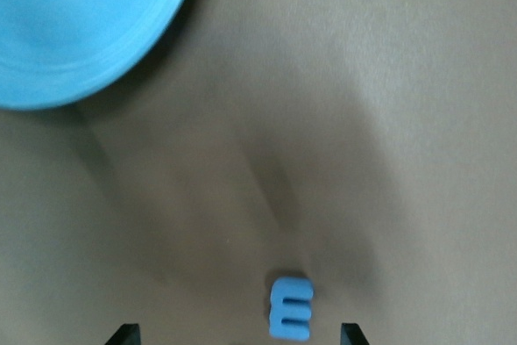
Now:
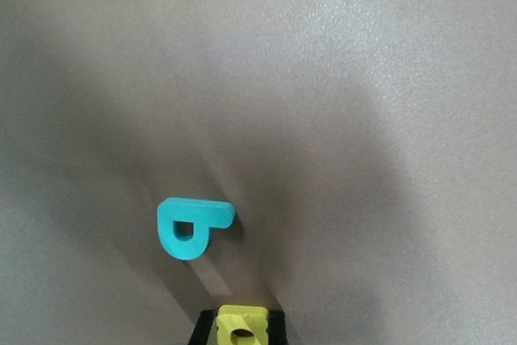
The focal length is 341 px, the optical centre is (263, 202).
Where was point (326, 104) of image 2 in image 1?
[348, 313]
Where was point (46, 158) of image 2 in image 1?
[157, 320]
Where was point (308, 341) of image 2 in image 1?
out of view
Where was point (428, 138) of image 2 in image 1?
[412, 338]
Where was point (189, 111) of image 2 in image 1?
[258, 306]
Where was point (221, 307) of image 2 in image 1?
out of view
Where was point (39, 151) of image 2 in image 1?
[153, 315]
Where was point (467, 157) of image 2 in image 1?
out of view
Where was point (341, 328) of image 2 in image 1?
out of view
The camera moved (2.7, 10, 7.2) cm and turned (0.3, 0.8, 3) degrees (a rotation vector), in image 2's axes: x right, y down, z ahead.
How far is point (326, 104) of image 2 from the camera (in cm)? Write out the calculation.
In image 1: (348, 313)
Lens distortion: small
With the camera's turn undone = (348, 313) rotated by (-0.3, -0.8, -3) degrees = (349, 310)
Parallax in y = 310 − 104 = 206 px
Pixels from centre = 310 − 202 = 108 px
Depth = (focal length × move down − pixels from centre × move ahead) ÷ parallax = (341 × 10 − 108 × 7.2) ÷ 206 = (3410 − 777.6) ÷ 206 = 2632.4 ÷ 206 = 12.8 cm
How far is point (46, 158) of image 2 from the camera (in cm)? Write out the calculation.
In image 1: (157, 320)
Lens distortion: small
With the camera's turn undone = (157, 320) rotated by (-0.3, -0.8, -3) degrees = (158, 328)
Parallax in y = 328 − 158 = 170 px
Pixels from centre = 328 − 202 = 126 px
Depth = (focal length × move down − pixels from centre × move ahead) ÷ parallax = (341 × 10 − 126 × 7.2) ÷ 170 = (3410 − 907.2) ÷ 170 = 2502.8 ÷ 170 = 14.7 cm
